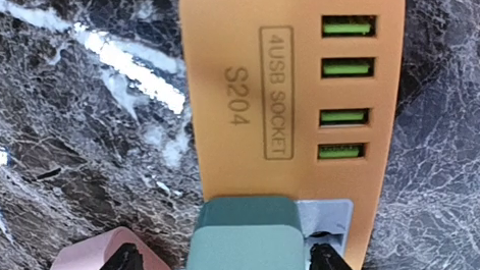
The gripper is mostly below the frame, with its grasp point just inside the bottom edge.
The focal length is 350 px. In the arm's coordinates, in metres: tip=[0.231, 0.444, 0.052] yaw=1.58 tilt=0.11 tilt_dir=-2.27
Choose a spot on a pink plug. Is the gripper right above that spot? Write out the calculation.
Pink plug: pixel (77, 262)
Going straight down, the gripper lands at: (235, 187)
Error right in the picture ≈ -0.066 m
Error up in the picture ≈ -0.035 m
Picture right, in the arm's axes = (cos(yaw), sin(yaw)) = (cos(1.58), sin(1.58)) = (-0.009, 1.000)
Picture up, in the arm's axes = (-sin(yaw), cos(yaw)) = (-1.000, -0.009)
Move = error right × picture right + error up × picture up = -0.066 × (-0.009, 1.000) + (-0.035) × (-1.000, -0.009) = (0.036, -0.066) m
Target = tip + move = (0.231, 0.444) + (0.036, -0.066) = (0.267, 0.378) m
Length of the move = √(0.036² + (-0.066)²) = 0.075 m
Lined up (within 0.02 m)? 0.075 ≥ 0.02, so no
